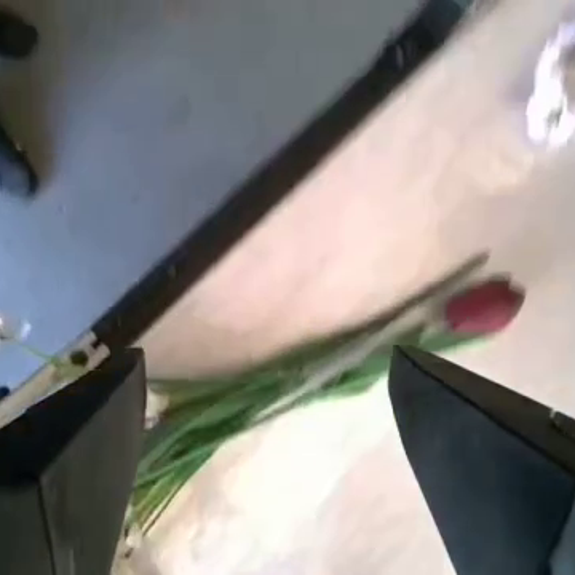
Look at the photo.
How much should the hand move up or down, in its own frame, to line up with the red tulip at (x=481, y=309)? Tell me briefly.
You'd move 0.070 m down.
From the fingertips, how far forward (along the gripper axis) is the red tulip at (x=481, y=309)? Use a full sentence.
To be level with the red tulip at (x=481, y=309), the gripper must still advance 0.194 m.
